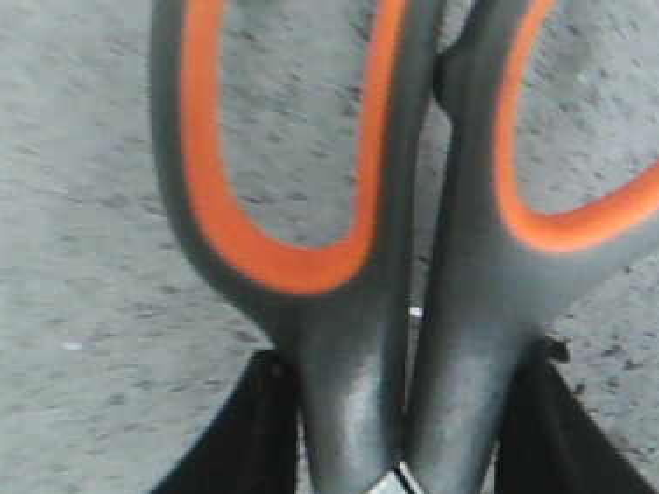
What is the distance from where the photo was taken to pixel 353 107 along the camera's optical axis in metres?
0.20

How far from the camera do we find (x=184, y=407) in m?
0.23

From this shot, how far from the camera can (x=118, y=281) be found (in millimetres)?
228

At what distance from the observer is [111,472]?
0.778ft

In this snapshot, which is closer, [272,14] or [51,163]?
[272,14]

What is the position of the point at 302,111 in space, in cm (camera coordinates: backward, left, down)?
(-20.8, 0.7, -3.3)

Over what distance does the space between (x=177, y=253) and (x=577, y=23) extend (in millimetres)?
112

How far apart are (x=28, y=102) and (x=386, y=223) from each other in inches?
5.93

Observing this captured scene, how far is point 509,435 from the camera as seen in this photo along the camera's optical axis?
0.341 ft

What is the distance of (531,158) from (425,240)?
0.102 feet

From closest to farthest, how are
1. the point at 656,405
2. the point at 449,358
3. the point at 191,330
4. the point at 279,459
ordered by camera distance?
the point at 279,459 → the point at 449,358 → the point at 656,405 → the point at 191,330

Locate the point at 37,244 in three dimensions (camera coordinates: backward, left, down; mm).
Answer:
(-233, 75, -1)

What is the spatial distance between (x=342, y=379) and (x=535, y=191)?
0.332ft

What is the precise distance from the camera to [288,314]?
0.11 metres

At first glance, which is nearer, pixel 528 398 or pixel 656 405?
pixel 528 398

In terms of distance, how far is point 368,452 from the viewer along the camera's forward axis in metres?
0.11

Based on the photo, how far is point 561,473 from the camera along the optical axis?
0.09 meters

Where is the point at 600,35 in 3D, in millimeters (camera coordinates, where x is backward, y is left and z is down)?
(-185, -60, -47)

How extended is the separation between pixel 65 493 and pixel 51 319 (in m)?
0.05

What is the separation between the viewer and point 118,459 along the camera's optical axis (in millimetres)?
236

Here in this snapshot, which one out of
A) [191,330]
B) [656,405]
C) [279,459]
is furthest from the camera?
[191,330]

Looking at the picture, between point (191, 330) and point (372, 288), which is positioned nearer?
point (372, 288)
